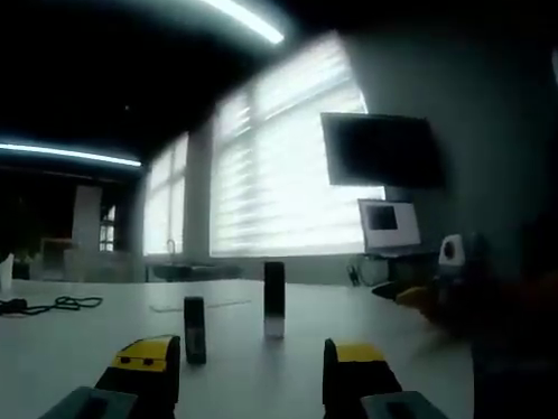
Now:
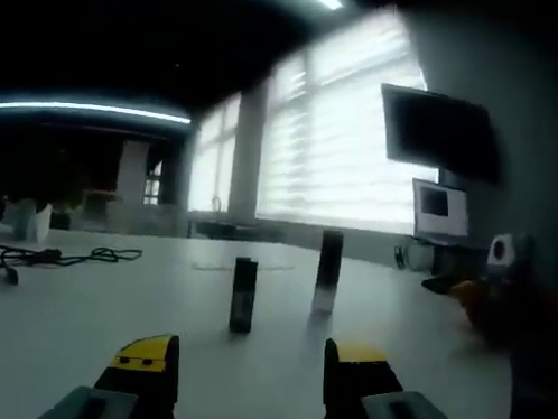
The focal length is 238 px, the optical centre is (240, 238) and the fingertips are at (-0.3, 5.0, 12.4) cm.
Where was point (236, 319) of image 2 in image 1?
[192, 354]
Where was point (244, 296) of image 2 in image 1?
[196, 332]
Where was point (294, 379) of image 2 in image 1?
[258, 402]
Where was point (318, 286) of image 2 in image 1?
[266, 314]
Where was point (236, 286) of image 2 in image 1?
[188, 323]
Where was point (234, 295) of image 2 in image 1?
[187, 332]
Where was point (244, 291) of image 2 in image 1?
[196, 327]
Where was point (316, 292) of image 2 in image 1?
[265, 320]
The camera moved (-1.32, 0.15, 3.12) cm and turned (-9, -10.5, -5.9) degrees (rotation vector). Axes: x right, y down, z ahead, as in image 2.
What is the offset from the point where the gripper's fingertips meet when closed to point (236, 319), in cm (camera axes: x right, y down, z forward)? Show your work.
Same point in image 1: (192, 354)
Lens distortion: too large to triangulate
Depth: about 24.5 cm
Right of the camera: about -0.4 cm
Down from the camera: about 8.8 cm
Offset = (right, down, depth) - fingertips = (-0.4, 8.8, 24.5) - (-0.3, 5.0, 12.4) = (-0.1, 3.8, 12.1) cm
Is that point where the fingertips would close? no
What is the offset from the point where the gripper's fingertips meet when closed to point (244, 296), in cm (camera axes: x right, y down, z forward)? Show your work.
Same point in image 1: (196, 332)
Lens distortion: too large to triangulate
Depth: about 24.2 cm
Right of the camera = (x - centre x) * depth / focal length = (244 - 240) * 24.2 / 238 = 0.4 cm
Down from the camera = (y - centre y) * depth / focal length = (296 - 238) * 24.2 / 238 = 5.9 cm
Offset = (right, down, depth) - fingertips = (0.4, 5.9, 24.2) - (-0.3, 5.0, 12.4) = (0.7, 0.9, 11.8) cm
Is that point where the fingertips would close? no
